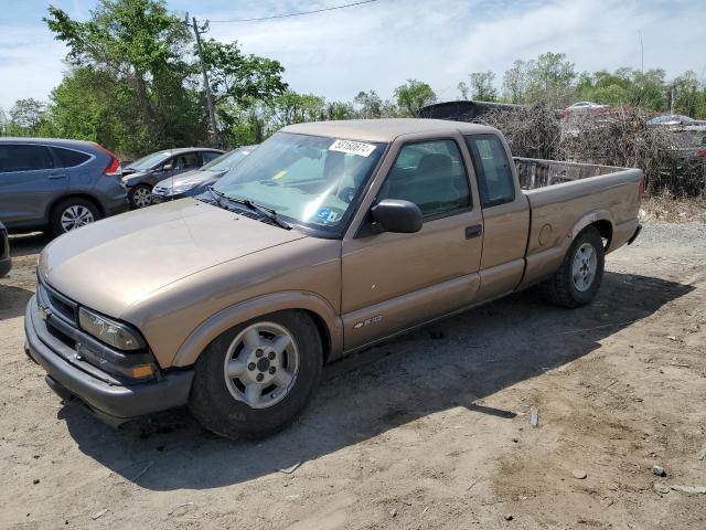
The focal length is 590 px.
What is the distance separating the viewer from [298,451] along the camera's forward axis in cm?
335

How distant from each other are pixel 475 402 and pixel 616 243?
2954 mm

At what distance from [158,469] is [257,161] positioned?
7.66ft

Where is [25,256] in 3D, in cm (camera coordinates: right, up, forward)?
(-458, 12, 827)

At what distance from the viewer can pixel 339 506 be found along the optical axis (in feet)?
9.53

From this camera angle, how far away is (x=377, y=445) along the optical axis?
135 inches

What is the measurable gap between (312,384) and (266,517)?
919 mm

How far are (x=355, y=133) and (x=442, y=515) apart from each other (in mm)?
2594

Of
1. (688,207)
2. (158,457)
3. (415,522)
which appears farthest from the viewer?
(688,207)

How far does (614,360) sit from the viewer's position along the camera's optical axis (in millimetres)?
4617

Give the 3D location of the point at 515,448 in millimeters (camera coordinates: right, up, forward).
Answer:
(939, -1060, 3408)

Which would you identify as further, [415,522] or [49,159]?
[49,159]

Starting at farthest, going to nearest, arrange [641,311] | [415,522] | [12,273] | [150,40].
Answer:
[150,40], [12,273], [641,311], [415,522]

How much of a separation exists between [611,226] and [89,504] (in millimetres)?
5046

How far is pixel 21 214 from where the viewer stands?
8.39 metres

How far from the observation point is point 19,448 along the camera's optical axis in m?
3.40

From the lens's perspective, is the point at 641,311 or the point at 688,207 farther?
the point at 688,207

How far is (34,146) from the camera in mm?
8586

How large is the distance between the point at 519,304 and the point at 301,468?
3.39 meters

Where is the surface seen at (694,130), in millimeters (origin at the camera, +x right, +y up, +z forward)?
(6600, 2591, 11422)

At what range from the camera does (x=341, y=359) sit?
418 cm

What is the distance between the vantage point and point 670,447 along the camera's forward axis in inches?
136

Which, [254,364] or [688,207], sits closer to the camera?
[254,364]
